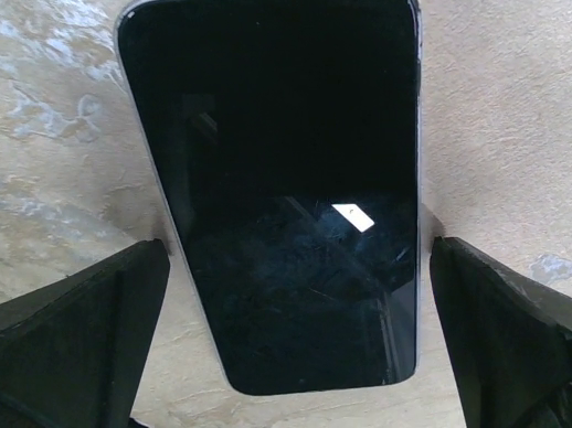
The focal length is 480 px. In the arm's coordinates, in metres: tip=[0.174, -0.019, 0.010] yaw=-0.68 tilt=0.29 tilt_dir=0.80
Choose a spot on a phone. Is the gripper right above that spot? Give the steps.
Phone: pixel (271, 61)
Where the gripper would land: (300, 247)
Offset right in the image ~ -0.005 m
Offset up in the image ~ 0.062 m
Image right, in the arm's axes = (cos(yaw), sin(yaw)) = (cos(-0.68), sin(-0.68)) = (0.778, -0.629)
Image up, in the arm's axes = (-sin(yaw), cos(yaw)) = (0.629, 0.778)
Move = offset right * image right + offset up * image up = -0.005 * (0.778, -0.629) + 0.062 * (0.629, 0.778) = (0.035, 0.051) m
Goal = tip + move = (0.174, -0.019) + (0.035, 0.051) = (0.209, 0.032) m
Distance to move = sqrt(0.035**2 + 0.051**2) = 0.062 m
Lined up (within 0.02 m)? 0.062 >= 0.02, so no
